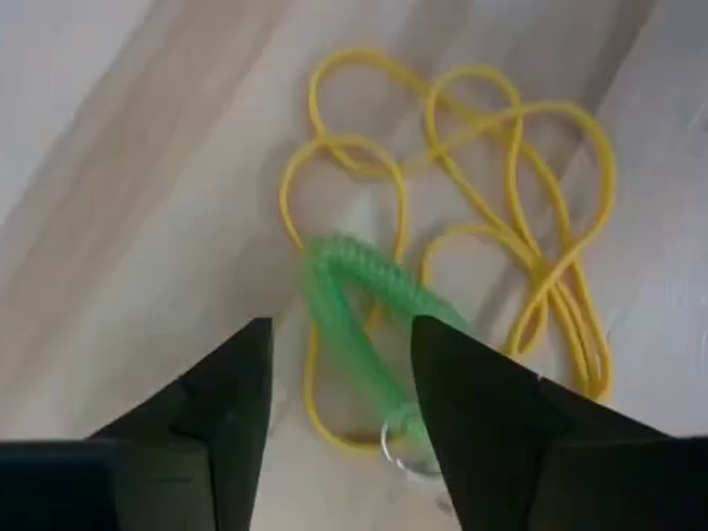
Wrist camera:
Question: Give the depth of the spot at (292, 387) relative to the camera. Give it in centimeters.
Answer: 12 cm

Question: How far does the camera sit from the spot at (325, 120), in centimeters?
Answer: 13 cm

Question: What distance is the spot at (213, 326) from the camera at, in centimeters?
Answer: 12 cm

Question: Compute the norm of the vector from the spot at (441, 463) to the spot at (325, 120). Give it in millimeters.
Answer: 90 mm

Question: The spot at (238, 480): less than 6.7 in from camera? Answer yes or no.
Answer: Yes

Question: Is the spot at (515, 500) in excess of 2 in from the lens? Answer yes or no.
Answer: Yes

